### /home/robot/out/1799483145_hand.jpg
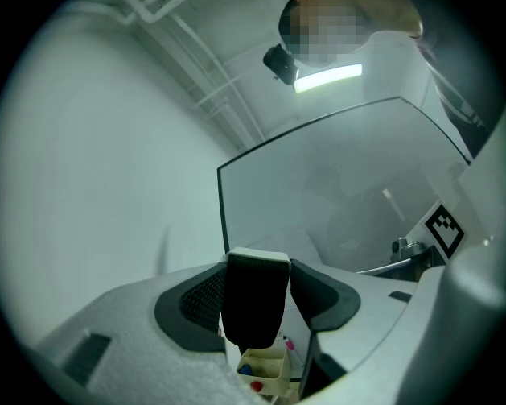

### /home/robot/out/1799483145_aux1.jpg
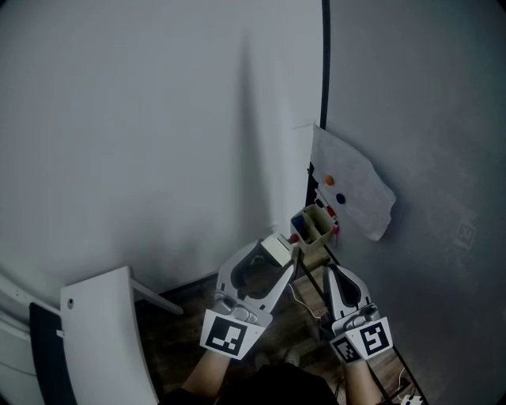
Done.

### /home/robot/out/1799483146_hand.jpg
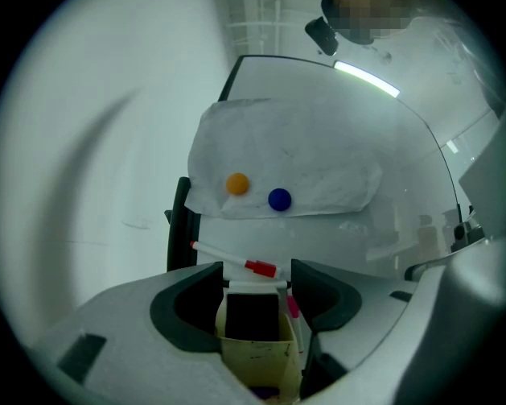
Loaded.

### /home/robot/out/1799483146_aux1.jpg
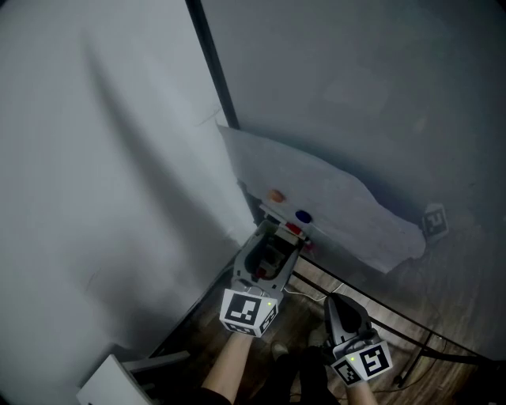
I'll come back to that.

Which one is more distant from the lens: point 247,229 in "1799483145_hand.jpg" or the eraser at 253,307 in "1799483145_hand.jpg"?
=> I'd go with point 247,229 in "1799483145_hand.jpg".
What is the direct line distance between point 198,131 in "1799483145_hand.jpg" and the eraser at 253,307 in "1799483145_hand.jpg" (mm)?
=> About 1587 millimetres.
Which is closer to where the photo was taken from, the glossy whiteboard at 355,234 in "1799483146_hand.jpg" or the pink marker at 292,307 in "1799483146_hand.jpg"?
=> I'd say the pink marker.
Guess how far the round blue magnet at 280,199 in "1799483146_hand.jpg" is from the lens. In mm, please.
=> Close to 148 millimetres.
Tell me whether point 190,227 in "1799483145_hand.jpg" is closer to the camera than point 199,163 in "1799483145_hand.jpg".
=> yes
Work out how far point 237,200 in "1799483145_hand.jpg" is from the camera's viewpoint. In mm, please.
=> The camera is 462 millimetres from point 237,200 in "1799483145_hand.jpg".
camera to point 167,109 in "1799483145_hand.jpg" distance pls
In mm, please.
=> The camera is 837 millimetres from point 167,109 in "1799483145_hand.jpg".
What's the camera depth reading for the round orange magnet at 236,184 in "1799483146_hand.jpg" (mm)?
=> It's roughly 157 millimetres from the lens.
